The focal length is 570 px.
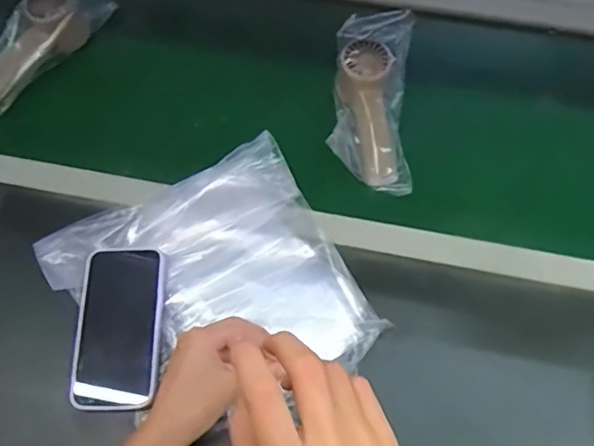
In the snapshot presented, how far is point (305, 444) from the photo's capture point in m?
0.257

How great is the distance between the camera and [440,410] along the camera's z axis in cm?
50.9

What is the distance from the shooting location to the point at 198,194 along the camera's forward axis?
22.08 inches

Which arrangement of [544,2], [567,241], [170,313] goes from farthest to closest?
1. [544,2]
2. [567,241]
3. [170,313]

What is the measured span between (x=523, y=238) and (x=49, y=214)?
0.484 meters

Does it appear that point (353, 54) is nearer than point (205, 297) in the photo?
No

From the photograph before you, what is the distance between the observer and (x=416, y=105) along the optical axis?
2.012ft

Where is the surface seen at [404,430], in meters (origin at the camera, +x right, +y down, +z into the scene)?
(0.095, 0.184, 0.501)

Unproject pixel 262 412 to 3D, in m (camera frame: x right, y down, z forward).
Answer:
(-0.015, 0.085, 0.254)

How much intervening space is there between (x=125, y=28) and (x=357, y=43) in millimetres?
304

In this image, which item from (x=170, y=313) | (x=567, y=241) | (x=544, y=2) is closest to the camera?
(x=170, y=313)

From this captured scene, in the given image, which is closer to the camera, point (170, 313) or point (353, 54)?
point (170, 313)

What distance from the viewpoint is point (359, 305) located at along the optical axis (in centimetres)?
53.4

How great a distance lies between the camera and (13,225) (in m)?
0.572

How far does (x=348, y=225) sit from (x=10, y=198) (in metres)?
0.346

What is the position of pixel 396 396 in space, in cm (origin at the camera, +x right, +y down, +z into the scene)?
(9.0, 15.6, 50.9)

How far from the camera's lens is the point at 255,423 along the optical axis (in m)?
0.255

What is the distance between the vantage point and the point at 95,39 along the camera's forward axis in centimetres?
66.3

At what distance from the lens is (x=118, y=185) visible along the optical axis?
585 millimetres

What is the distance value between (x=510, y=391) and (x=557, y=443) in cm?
6.0

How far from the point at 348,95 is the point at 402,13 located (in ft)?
0.372

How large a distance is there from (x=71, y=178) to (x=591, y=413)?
1.814 feet

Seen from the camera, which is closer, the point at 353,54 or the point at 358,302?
the point at 358,302
